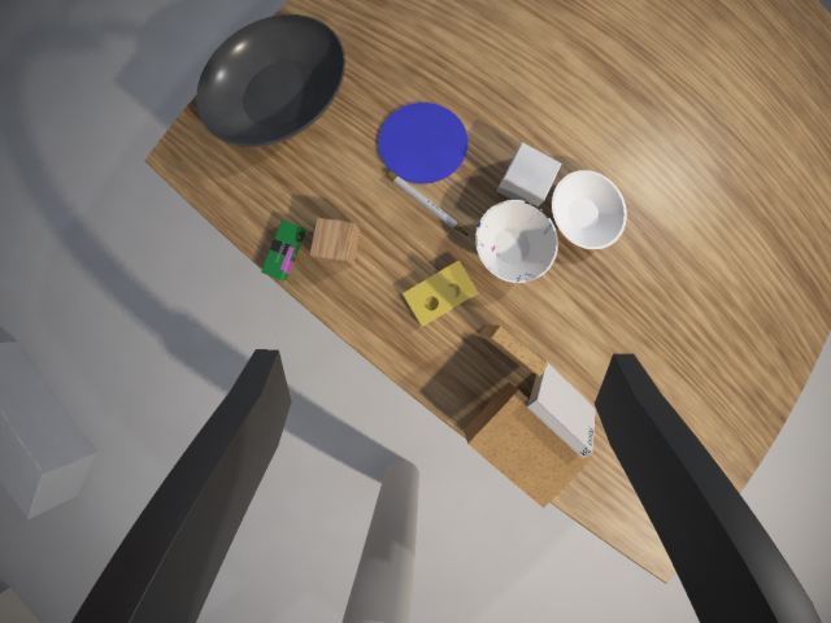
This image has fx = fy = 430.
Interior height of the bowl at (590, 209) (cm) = 2.1
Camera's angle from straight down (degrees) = 2
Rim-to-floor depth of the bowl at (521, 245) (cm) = 3.0
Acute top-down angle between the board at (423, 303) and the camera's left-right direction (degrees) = 31
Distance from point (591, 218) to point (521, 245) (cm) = 8.7
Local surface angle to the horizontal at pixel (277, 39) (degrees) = 41
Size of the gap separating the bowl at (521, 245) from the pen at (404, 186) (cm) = 2.0
